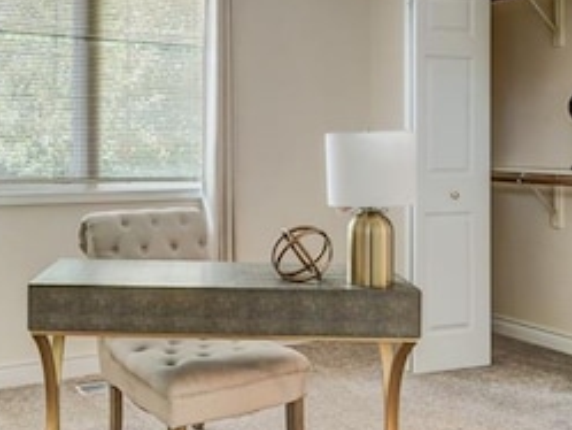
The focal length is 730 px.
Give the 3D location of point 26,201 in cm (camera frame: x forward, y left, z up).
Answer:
(357, 133, 7)

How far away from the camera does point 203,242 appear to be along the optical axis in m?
3.01

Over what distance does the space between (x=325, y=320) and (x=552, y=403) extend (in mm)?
2039

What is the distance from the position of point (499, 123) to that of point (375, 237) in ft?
10.3

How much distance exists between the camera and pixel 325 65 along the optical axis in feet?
15.1

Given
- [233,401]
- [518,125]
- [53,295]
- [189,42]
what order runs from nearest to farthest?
[53,295], [233,401], [189,42], [518,125]

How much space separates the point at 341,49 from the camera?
4.68 metres

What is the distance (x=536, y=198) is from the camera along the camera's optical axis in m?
4.87

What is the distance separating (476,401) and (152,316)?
214cm

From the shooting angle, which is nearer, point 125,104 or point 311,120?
point 125,104

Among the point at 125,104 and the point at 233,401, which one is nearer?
the point at 233,401

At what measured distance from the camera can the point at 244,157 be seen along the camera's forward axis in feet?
14.2

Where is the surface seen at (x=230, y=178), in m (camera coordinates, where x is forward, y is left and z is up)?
(4.07, 0.32, 0.21)

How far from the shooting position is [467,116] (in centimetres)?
420

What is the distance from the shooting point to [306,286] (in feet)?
7.09

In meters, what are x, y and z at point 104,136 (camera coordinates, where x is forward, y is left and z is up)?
(3.83, 0.99, 0.43)

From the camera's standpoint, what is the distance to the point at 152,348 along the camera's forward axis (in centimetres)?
259

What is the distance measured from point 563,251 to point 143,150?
262 centimetres

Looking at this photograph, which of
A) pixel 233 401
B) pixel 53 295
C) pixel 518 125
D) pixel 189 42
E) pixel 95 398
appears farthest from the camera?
pixel 518 125

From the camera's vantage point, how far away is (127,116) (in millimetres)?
3892

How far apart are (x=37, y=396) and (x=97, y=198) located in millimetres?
1027

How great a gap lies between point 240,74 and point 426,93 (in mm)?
1054

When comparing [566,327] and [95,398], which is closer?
[95,398]
